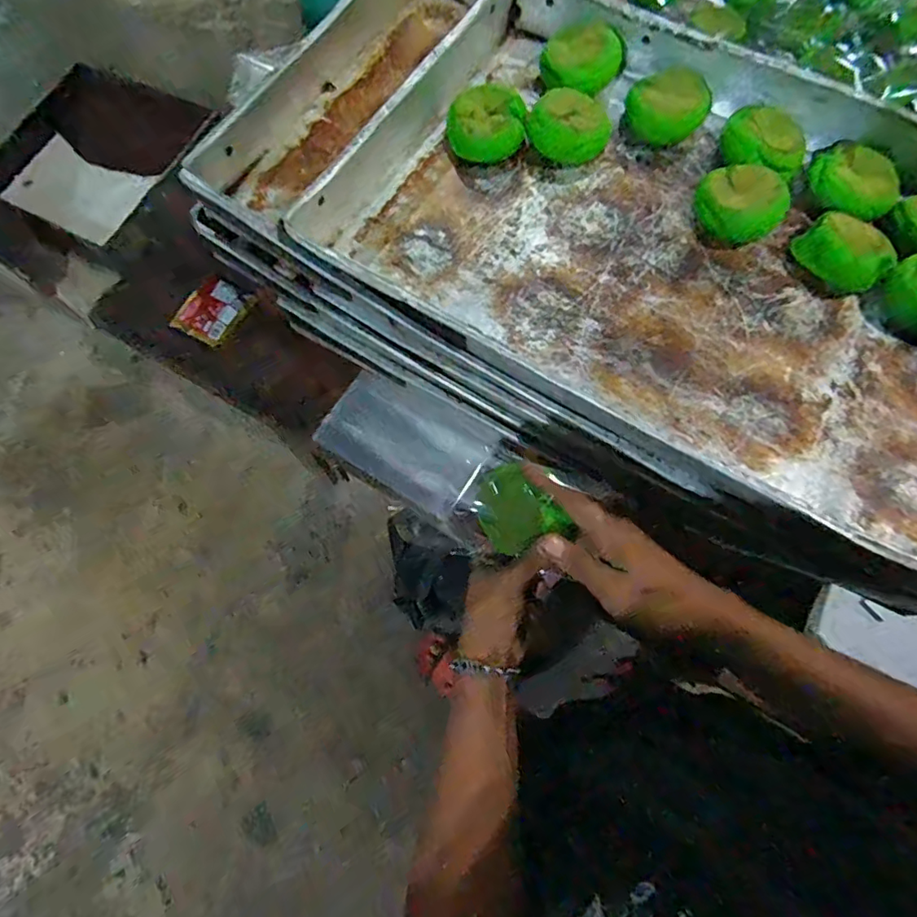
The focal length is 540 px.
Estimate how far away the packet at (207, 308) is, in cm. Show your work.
Edge pixels: (234, 284), (192, 338)
Physical size ≈ 8.7 cm
Size in pixels = √((234 - 192)² + (338 - 284)²) = 68 px
Depth = focal length × physical size / size in pixels = 540 × 8.7 / 68 = 69.1 cm
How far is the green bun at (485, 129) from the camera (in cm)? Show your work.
Edge pixels: (486, 82), (486, 165)
Physical size ≈ 8.1 cm
Size in pixels = 165 - 82 = 83 px
Depth = focal length × physical size / size in pixels = 540 × 8.1 / 83 = 52.7 cm
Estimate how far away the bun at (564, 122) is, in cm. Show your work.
Edge pixels: (526, 127), (612, 127)
Physical size ≈ 8.4 cm
Size in pixels = 612 - 526 = 86 px
Depth = focal length × physical size / size in pixels = 540 × 8.4 / 86 = 52.7 cm
